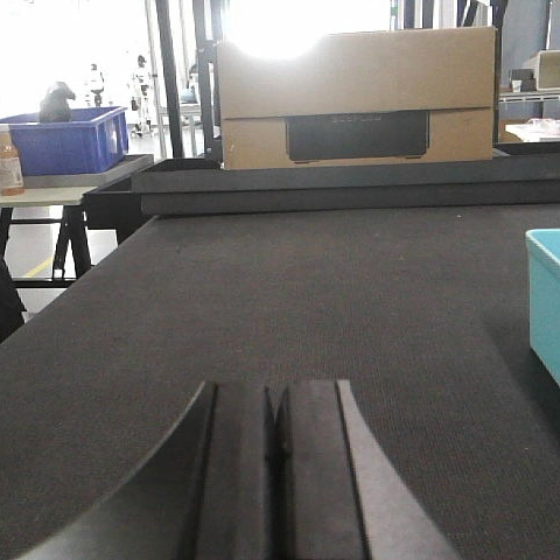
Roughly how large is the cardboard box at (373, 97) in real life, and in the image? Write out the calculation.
Real size: about 46.4 cm
Edge pixels: (221, 104), (492, 92)
Size in pixels = sqrt((492 - 221)^2 + (104 - 92)^2) = 271 px
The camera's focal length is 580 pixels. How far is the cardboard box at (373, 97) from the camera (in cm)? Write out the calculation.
Depth = focal length * real size / size in pixels = 580 * 46.4 / 271 = 99.3 cm
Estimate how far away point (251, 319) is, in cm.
56.1
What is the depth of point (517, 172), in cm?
98.2
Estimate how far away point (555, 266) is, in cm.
40.1
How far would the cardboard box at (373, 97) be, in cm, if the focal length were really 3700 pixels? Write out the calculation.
Depth = focal length * real size / size in pixels = 3700 * 46.4 / 271 = 633.5 cm
